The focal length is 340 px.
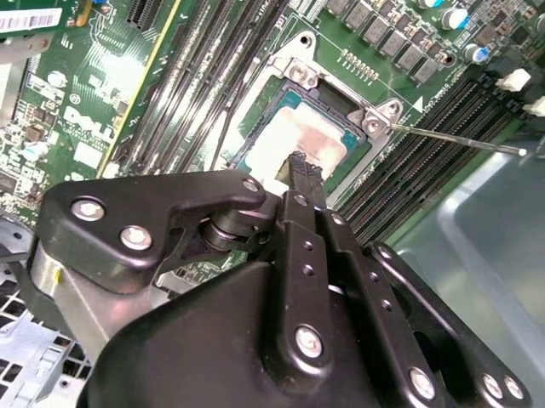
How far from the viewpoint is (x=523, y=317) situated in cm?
13.3

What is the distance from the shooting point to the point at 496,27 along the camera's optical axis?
0.152m

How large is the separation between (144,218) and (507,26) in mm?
175

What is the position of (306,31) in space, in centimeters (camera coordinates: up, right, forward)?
(7.8, 1.6, 15.3)

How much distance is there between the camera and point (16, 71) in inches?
6.35

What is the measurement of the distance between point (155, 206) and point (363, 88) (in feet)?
0.414

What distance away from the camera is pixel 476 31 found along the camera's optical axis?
0.501 ft

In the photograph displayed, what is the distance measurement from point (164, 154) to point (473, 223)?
0.558 ft

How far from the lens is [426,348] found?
0.329ft

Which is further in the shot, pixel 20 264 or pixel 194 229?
pixel 20 264

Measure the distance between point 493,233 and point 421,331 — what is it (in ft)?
0.304

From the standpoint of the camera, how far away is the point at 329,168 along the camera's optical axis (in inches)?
7.13

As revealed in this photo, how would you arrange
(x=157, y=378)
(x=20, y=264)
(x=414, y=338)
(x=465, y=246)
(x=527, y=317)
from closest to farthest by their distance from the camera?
1. (x=157, y=378)
2. (x=414, y=338)
3. (x=527, y=317)
4. (x=465, y=246)
5. (x=20, y=264)

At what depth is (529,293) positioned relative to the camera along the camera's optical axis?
0.447 ft

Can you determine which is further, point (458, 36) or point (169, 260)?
point (458, 36)

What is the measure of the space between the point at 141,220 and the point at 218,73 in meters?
0.110

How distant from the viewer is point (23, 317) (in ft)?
0.776

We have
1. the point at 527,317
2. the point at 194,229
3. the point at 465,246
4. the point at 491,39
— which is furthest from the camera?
the point at 465,246

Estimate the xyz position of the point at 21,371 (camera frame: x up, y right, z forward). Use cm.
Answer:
(-10.8, -16.0, 21.4)

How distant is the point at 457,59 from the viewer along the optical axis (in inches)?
6.26

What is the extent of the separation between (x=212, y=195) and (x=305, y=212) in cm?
3.4

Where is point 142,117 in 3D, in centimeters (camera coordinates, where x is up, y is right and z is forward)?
(4.3, -6.5, 17.2)
